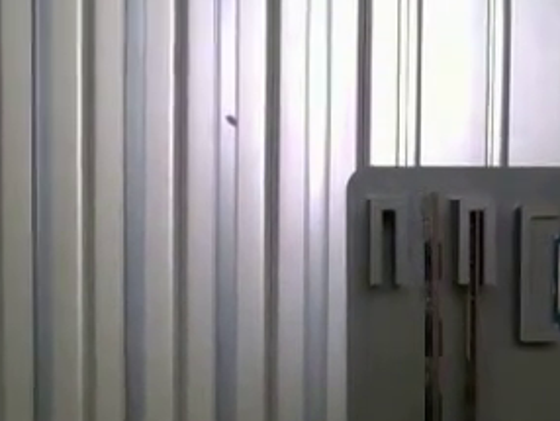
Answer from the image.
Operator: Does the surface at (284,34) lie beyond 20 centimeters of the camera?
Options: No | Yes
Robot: Yes
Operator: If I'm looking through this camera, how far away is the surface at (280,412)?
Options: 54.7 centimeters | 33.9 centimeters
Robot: 33.9 centimeters
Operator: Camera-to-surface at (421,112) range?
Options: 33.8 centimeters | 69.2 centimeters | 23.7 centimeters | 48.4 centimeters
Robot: 33.8 centimeters
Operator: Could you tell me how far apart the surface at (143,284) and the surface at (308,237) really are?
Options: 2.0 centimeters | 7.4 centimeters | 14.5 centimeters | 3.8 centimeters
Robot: 7.4 centimeters
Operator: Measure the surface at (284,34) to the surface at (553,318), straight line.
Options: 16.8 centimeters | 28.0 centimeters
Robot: 16.8 centimeters
